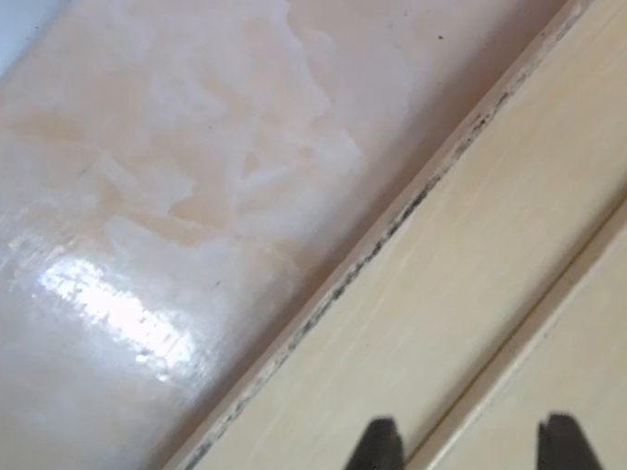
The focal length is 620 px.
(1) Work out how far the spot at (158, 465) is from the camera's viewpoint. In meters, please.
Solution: 0.205m
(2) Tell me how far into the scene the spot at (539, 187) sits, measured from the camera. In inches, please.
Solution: 6.9in
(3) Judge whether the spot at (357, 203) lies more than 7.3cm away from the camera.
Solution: yes
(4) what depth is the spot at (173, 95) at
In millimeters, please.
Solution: 171mm
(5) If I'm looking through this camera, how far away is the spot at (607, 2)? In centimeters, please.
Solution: 15.5cm
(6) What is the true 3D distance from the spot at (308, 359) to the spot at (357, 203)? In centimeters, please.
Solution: 4.2cm
